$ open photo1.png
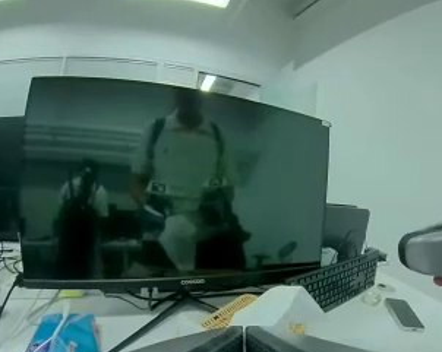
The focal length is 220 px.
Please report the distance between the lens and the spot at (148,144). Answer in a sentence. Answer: The spot at (148,144) lies at roughly 373 millimeters from the camera.
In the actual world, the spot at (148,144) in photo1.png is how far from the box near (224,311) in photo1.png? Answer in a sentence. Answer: The box near (224,311) in photo1.png lies at a distance from the spot at (148,144) in photo1.png of about 306 millimeters.
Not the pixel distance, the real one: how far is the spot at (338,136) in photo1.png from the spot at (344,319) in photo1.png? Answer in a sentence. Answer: The Euclidean distance from the spot at (338,136) in photo1.png to the spot at (344,319) in photo1.png measures 1845 millimeters.
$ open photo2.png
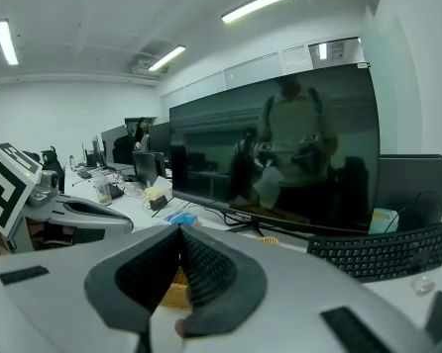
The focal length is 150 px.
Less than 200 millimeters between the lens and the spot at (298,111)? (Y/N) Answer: N
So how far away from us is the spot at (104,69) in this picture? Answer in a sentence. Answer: Along the camera's viewing axis, the spot at (104,69) is 2366 millimeters out.
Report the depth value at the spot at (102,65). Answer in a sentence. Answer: Measured from the camera, the spot at (102,65) is 2293 millimeters away.
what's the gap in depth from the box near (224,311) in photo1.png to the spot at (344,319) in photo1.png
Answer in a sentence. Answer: Depth-wise, the spot at (344,319) in photo1.png exceeds the box near (224,311) in photo1.png by 107 millimeters.
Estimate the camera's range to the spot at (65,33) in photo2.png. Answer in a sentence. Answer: The spot at (65,33) in photo2.png is at a depth of 979 millimeters.
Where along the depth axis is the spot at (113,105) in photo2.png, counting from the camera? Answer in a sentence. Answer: From the look of it, the spot at (113,105) in photo2.png is 2925 millimeters from the camera.
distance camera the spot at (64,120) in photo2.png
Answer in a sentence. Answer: The depth of the spot at (64,120) in photo2.png is 2056 millimeters.
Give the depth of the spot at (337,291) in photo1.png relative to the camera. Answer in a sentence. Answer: The camera's distance to the spot at (337,291) in photo1.png comes out to 464 millimeters.
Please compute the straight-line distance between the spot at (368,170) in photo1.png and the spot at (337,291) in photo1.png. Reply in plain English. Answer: Straight-line distance, the spot at (368,170) in photo1.png to the spot at (337,291) in photo1.png: 1431 millimeters.
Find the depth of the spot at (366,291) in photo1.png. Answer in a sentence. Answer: The depth of the spot at (366,291) in photo1.png is 548 millimeters.
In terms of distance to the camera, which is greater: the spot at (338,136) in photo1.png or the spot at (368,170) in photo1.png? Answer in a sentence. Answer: Of the spot at (338,136) in photo1.png and the spot at (368,170) in photo1.png, the one sitting further away is the spot at (338,136) in photo1.png.
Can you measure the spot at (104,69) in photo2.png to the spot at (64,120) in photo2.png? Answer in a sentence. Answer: The estimated distance from the spot at (64,120) in photo2.png to the spot at (104,69) in photo2.png is 1689 millimeters.
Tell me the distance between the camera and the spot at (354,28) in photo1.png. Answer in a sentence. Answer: The scene depth at the spot at (354,28) in photo1.png is 1835 millimeters.
